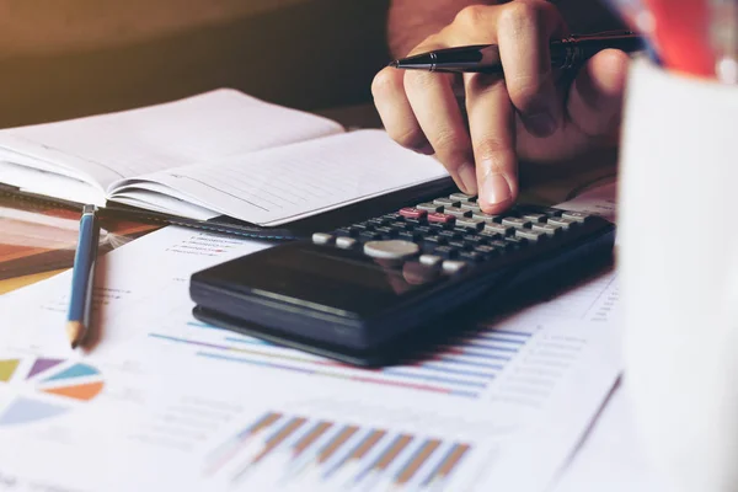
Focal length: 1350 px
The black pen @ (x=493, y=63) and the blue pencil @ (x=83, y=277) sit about 20.0 cm from each other.
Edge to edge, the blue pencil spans 0.8 cm.
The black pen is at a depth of 57.3 cm.
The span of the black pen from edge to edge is 1.2 cm.
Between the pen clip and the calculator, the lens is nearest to the calculator.
